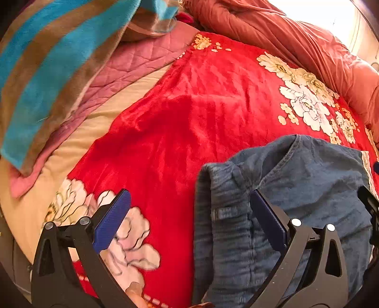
Q1. What is the true 3D distance from the waistband at (x=223, y=213) to the spot at (x=271, y=41)? Measure in mm.
A1. 568

Q2. what depth is the waistband at (x=223, y=213) at
Measure in mm.
A2. 112

Q3. Who is nearer to the camera, the spot at (x=243, y=155) or the spot at (x=271, y=41)?
A3. spot at (x=243, y=155)

Q4. Judging from the image, how far is the spot at (x=143, y=35) from the spot at (x=218, y=97)? Measure in mm.
A4. 221

Q5. Need depth of the spot at (x=218, y=97) from the camera. Measure in mm.
A5. 194

Q6. Is the spot at (x=143, y=35) nearer than 460 mm to the camera or not? (Y/N)
A6. Y

